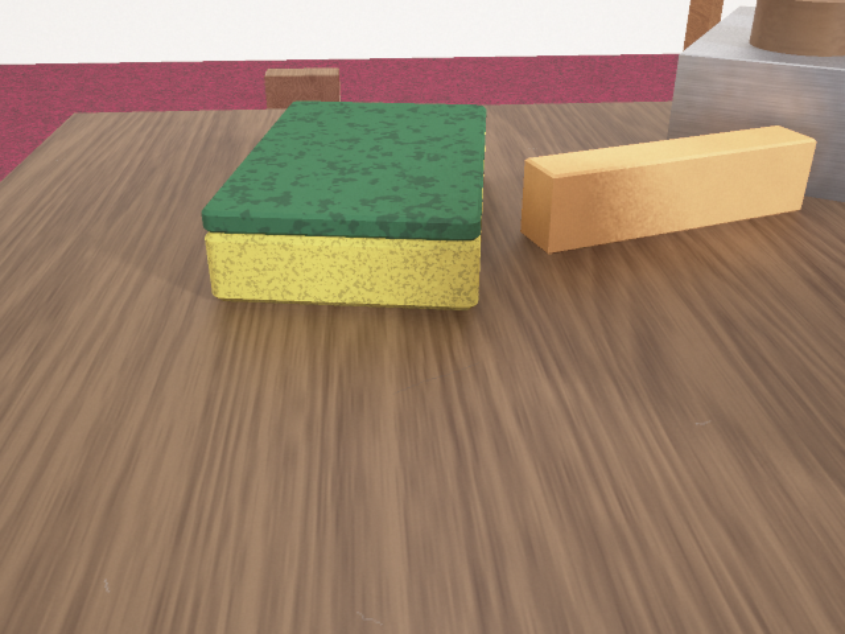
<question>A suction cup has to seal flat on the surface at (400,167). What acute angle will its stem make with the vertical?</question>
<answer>0 degrees</answer>
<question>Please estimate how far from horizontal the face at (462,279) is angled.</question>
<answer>90 degrees</answer>
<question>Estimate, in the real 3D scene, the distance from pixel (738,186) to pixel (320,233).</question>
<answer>14 cm</answer>
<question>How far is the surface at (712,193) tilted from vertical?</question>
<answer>0 degrees</answer>
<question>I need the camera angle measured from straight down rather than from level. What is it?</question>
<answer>61 degrees</answer>
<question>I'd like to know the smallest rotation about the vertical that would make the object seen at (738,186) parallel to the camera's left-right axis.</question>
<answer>22 degrees</answer>
